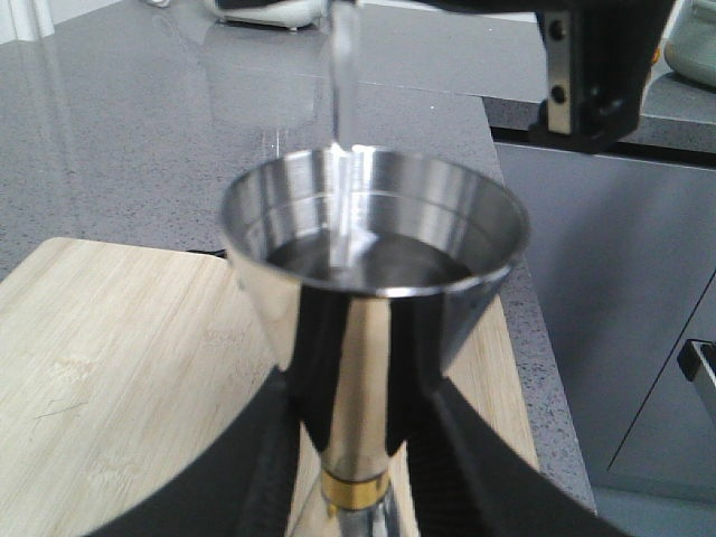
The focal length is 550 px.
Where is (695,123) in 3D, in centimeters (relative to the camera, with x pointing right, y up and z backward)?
(43.9, 15.9, -72.6)

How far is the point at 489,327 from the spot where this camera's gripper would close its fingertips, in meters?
0.204

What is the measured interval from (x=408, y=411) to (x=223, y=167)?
42.3cm

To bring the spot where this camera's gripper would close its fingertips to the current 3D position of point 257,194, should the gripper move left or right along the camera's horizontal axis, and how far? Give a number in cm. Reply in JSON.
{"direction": "left", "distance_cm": 1.7}

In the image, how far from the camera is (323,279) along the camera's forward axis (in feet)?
0.348

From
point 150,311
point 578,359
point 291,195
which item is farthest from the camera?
point 578,359

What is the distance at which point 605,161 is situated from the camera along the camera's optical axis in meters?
0.770

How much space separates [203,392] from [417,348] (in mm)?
197

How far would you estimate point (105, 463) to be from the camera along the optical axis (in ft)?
0.720

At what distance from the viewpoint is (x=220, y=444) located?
81 mm

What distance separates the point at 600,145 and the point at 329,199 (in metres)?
0.072

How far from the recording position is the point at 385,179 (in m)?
0.106

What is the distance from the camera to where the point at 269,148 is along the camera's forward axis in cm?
53.1

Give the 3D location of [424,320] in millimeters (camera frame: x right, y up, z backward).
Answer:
(9, -10, -76)

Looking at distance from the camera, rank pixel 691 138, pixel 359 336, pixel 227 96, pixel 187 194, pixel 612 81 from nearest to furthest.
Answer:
1. pixel 359 336
2. pixel 612 81
3. pixel 187 194
4. pixel 227 96
5. pixel 691 138

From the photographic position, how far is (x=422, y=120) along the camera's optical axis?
2.087 ft

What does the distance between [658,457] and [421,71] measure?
904 millimetres

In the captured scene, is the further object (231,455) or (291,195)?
(291,195)

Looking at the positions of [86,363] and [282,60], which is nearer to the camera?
[86,363]

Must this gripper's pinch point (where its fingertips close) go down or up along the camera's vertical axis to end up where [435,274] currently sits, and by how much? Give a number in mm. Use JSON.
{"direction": "up", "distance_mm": 28}

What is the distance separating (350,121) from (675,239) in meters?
0.845

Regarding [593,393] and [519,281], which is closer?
[519,281]

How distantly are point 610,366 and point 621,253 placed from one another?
248 mm

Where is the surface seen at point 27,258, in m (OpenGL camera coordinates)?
(-0.192, -0.008, -0.322)

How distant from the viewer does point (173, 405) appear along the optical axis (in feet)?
0.805

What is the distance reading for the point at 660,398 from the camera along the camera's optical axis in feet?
3.356

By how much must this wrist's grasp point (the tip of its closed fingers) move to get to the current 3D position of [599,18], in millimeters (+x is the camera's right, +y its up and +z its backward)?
(54, 83, -7)
